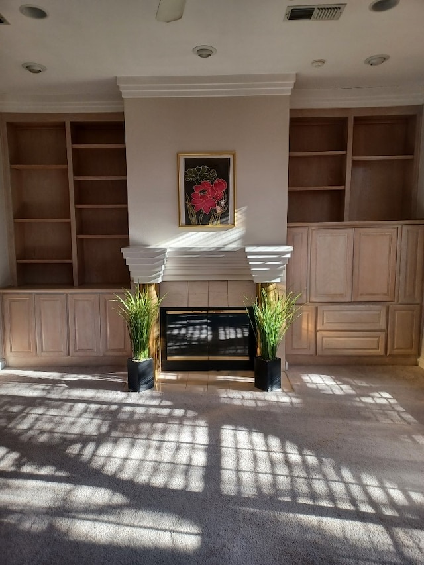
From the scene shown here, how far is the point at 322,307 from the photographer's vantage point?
13.5 feet

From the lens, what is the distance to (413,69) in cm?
342

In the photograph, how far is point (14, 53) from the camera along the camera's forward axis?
299cm

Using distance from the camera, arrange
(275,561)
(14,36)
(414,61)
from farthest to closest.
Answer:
(414,61), (14,36), (275,561)

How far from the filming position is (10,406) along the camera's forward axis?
3.28 metres

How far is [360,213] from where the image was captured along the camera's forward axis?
4.37 meters

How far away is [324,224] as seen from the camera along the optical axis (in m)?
3.98

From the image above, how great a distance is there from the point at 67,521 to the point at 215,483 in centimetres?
79

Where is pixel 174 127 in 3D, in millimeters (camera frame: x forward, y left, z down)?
(3629, 339, -1405)

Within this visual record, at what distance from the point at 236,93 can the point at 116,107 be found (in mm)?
1262

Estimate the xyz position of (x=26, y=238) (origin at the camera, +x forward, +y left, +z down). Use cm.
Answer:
(451, 209, -50)

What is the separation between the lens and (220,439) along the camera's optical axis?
273cm

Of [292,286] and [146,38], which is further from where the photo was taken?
[292,286]

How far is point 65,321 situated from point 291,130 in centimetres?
312

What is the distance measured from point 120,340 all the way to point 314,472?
2.41 m

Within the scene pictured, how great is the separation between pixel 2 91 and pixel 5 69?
62 cm

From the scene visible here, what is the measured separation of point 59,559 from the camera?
5.75 feet

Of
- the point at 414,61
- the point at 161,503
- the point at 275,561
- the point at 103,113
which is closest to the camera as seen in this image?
the point at 275,561

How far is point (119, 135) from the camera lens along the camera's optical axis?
439 centimetres

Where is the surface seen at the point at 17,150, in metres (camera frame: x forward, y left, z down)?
(4.35, 2.11, -1.43)

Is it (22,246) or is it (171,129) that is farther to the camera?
(22,246)

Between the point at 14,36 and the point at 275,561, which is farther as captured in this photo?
the point at 14,36

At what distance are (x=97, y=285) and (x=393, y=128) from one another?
3582mm
